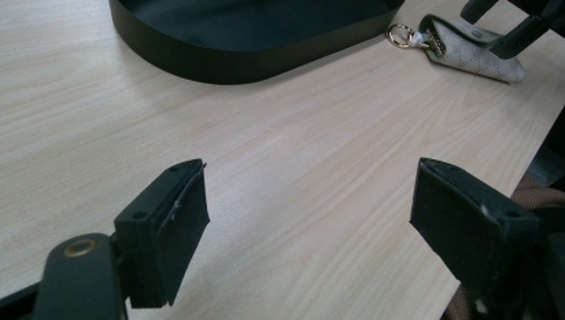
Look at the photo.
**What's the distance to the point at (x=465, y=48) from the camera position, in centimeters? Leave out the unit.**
29.2

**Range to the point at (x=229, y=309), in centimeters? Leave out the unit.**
13.6

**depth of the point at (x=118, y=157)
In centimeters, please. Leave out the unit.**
16.0

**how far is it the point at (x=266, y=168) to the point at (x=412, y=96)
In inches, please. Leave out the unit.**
6.3

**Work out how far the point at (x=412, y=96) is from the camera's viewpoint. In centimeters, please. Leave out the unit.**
26.2

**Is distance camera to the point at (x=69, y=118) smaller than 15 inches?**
yes

